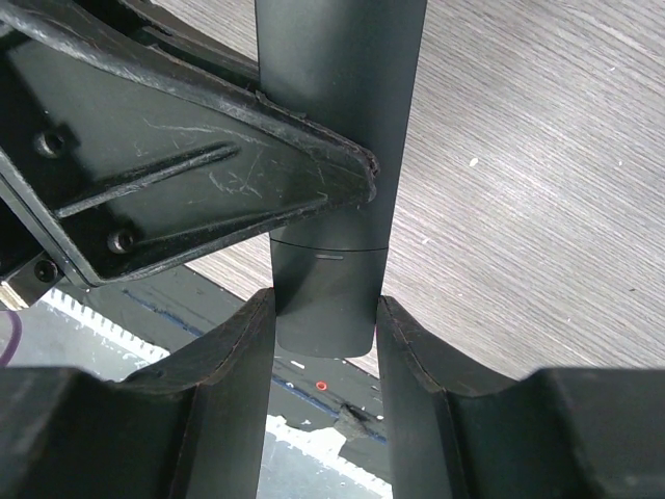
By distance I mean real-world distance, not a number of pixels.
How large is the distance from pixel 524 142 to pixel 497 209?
0.04 meters

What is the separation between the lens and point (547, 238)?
0.859 ft

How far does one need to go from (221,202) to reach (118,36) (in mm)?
44

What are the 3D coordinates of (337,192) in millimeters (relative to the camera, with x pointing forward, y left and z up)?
(104, -1, 14)

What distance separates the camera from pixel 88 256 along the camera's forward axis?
0.11 meters

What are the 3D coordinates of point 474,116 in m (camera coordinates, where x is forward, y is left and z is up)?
(0.239, -0.083, 0.078)

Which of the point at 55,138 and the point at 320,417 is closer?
the point at 55,138

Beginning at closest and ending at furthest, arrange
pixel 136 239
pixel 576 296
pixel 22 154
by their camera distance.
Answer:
pixel 22 154 → pixel 136 239 → pixel 576 296

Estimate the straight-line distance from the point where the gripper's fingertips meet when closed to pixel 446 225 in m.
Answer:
0.15

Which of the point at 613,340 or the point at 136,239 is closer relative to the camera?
the point at 136,239

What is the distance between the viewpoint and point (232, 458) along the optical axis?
0.08 metres

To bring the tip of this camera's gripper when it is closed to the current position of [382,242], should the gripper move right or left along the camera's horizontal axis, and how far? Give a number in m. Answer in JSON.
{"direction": "right", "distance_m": 0.019}

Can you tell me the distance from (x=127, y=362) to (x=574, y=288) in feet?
1.32

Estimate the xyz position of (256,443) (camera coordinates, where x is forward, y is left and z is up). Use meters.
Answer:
(0.100, 0.019, -0.048)

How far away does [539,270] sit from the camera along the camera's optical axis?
0.27m

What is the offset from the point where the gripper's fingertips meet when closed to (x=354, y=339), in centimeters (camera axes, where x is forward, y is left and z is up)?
(0.1, -1.0, -1.5)

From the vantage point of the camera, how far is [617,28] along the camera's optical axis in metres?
0.21

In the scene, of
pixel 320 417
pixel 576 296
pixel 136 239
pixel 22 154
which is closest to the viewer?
pixel 22 154

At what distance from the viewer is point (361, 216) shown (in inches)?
4.75

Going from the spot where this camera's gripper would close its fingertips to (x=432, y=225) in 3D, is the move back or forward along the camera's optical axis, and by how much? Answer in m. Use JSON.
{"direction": "forward", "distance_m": 0.126}

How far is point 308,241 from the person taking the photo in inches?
4.98

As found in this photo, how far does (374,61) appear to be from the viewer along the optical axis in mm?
93

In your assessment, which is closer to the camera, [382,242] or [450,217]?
[382,242]

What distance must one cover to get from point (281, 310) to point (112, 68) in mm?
90

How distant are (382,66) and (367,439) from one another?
35.6 centimetres

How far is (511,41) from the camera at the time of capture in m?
0.22
